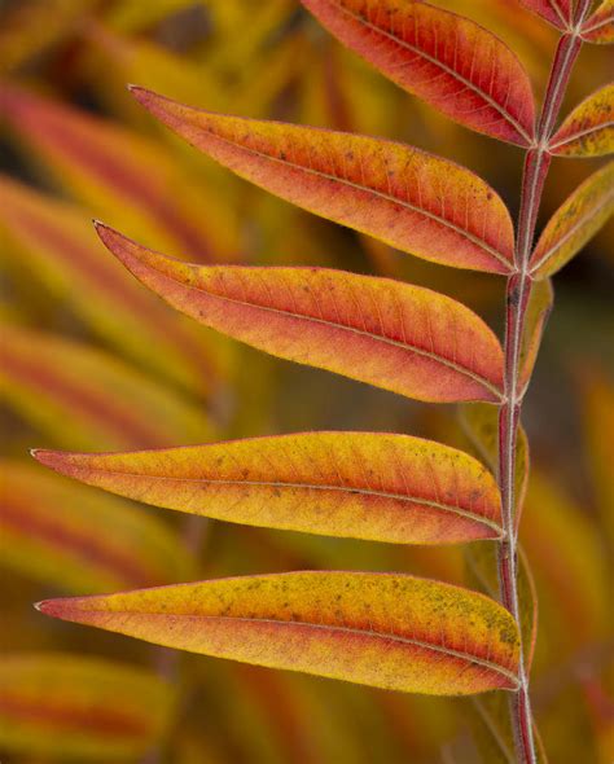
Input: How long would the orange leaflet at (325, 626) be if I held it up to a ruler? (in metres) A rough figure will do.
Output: The true length of the orange leaflet at (325, 626), not its pixel size, is 0.06 m.
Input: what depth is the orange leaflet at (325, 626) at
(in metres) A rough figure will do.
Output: As far as I can tell, the orange leaflet at (325, 626) is 0.22 m from the camera.
